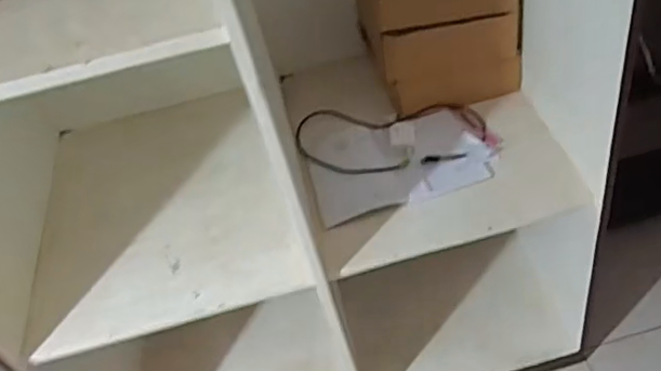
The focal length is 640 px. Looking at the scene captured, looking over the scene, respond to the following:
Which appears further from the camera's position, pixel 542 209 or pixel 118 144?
pixel 118 144

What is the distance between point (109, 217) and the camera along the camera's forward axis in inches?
47.43

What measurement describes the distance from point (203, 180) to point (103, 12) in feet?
1.53

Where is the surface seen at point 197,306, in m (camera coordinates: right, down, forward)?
(-0.211, 0.194, 1.049)

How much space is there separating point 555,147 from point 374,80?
411 mm

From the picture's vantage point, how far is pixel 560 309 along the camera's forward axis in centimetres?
135.2

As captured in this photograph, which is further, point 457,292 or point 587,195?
point 457,292

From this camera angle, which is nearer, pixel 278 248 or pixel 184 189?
pixel 278 248

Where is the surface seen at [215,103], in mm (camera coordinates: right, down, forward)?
(-216, -156, 1253)

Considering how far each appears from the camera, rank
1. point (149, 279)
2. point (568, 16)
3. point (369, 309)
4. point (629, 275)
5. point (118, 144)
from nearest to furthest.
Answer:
1. point (568, 16)
2. point (149, 279)
3. point (118, 144)
4. point (369, 309)
5. point (629, 275)

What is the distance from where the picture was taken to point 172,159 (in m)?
1.25

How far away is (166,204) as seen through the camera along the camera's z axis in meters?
1.22

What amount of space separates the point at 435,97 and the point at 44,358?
0.79m

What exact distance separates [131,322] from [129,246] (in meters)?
0.18

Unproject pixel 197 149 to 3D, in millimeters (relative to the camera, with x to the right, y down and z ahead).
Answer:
(-253, -68, 1260)

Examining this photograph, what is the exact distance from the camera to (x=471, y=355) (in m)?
1.36

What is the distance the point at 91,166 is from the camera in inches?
46.74

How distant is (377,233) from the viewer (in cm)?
108.3

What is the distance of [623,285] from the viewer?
4.960 ft

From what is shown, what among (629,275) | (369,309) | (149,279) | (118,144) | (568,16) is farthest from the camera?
(629,275)

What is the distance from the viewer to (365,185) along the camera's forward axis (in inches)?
44.81

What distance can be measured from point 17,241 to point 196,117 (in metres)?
0.37

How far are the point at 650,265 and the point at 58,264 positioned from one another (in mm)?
1305
